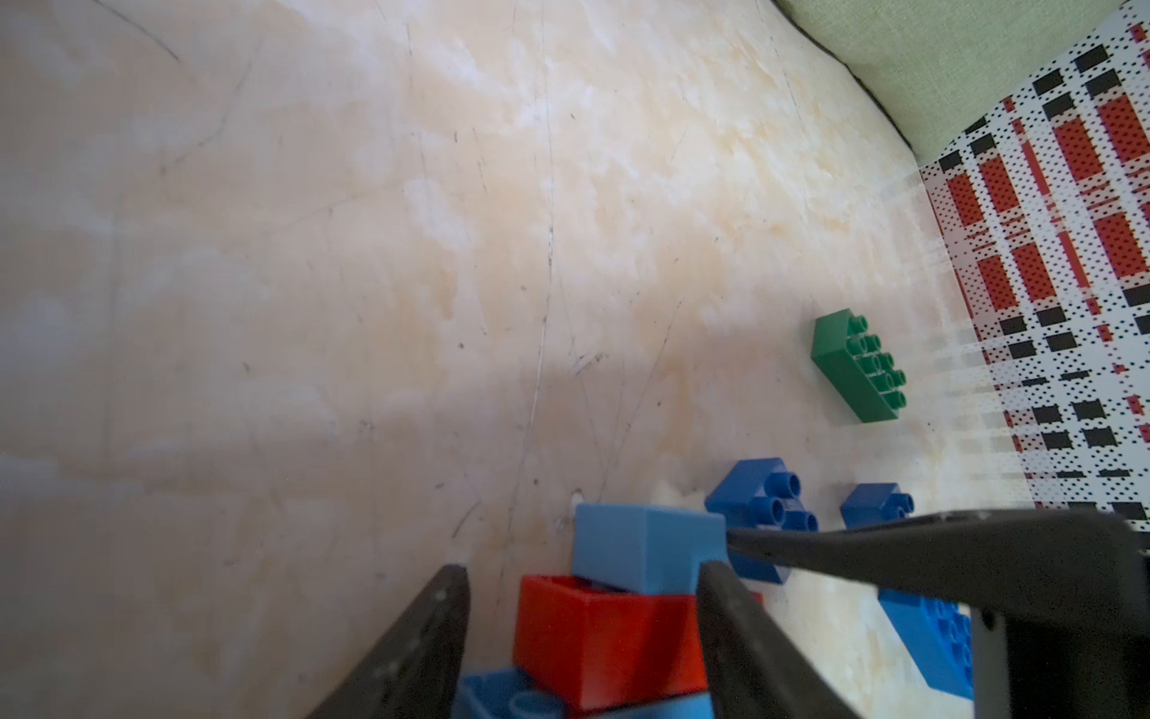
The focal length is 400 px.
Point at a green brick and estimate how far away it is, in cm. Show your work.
Pixel: (848, 355)
Edges: (823, 316), (894, 418)
Size in the image = √((894 − 823)² + (418 − 316)²) = 124 px
Actual size ≈ 7.0 cm
Depth = focal length × actual size ÷ size in the image = 400 × 7.0 ÷ 124 = 22.6 cm
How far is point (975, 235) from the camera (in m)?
0.550
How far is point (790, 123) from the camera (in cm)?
30.6
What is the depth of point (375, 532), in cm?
9.5
